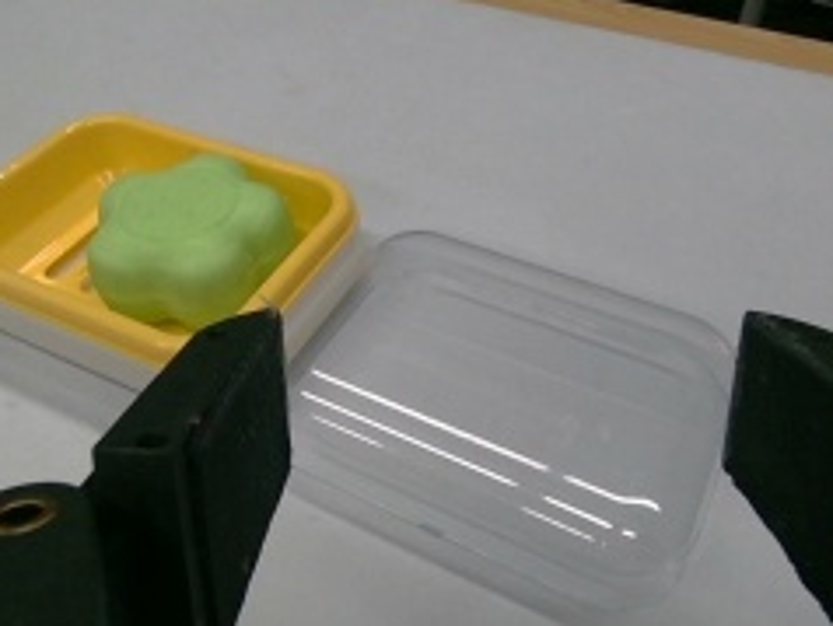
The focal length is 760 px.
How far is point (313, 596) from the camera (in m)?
0.203
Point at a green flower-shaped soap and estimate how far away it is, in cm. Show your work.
Pixel: (194, 239)
Endpoints: (93, 270), (289, 217)
Apparent size = sqrt((289 - 93)**2 + (270 - 217)**2) = 203 px
True size ~ 6.2 cm
Depth = focal length * true size / apparent size = 760 * 6.2 / 203 = 23.2 cm
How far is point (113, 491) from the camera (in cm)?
6.9
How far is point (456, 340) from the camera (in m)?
0.262
